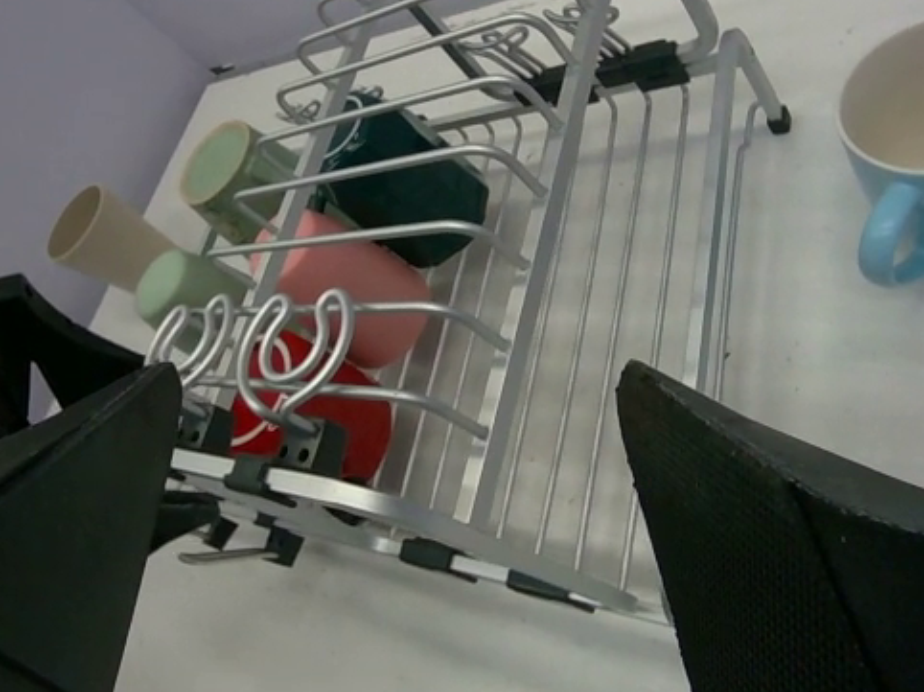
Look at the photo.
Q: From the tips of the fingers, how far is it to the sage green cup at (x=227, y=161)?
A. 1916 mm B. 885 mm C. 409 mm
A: C
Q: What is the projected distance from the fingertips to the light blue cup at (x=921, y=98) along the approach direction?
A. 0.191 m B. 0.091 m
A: A
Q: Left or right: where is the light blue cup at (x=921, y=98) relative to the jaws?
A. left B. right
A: B
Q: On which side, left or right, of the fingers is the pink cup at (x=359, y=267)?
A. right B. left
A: B
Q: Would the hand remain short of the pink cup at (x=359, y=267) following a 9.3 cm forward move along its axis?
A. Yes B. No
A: A
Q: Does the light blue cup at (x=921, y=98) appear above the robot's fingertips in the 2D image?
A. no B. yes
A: B
